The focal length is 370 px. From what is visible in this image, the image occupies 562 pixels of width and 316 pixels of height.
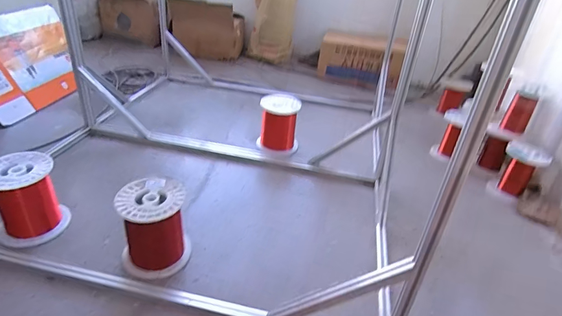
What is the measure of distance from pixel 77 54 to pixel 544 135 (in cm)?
212.0

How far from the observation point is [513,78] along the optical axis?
175.4cm

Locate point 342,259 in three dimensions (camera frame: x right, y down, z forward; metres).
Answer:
(0.208, 0.345, 1.243)

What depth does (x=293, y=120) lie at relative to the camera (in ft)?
5.764

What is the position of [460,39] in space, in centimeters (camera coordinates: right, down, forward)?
(107.8, -70.9, 219.3)

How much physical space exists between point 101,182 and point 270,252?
713 mm

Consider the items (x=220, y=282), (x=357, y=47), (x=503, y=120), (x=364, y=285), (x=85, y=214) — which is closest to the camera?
(x=364, y=285)

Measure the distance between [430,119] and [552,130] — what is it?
80.5 centimetres

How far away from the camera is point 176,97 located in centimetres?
234.8

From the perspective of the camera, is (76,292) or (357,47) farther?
(357,47)

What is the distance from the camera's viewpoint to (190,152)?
179.0cm

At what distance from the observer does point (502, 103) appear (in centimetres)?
171.1

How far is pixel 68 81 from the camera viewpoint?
2.103 metres

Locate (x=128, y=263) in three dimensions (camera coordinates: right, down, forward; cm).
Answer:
(-47.9, 33.1, 114.9)

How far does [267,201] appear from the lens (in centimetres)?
147.2

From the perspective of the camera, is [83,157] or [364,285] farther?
[83,157]

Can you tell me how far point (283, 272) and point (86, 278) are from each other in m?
0.598

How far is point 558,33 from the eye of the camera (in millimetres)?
1670

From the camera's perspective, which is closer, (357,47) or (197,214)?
(197,214)

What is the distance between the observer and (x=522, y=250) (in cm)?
137.3

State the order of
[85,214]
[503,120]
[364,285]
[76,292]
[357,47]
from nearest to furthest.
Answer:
[364,285] < [76,292] < [85,214] < [503,120] < [357,47]

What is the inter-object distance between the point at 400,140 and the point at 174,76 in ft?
5.225

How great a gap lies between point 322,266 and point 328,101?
179.3cm
